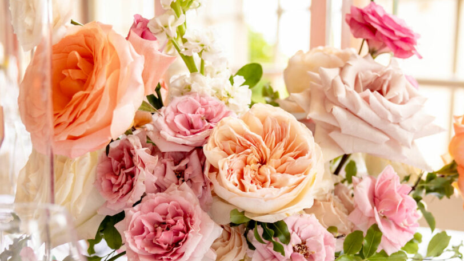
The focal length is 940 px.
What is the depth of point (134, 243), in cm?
77.9
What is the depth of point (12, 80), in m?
0.685
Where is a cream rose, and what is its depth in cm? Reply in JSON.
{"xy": [367, 111], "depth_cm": 84.6}
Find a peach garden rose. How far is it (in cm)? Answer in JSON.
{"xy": [83, 90], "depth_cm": 79.7}
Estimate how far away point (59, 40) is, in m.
0.810
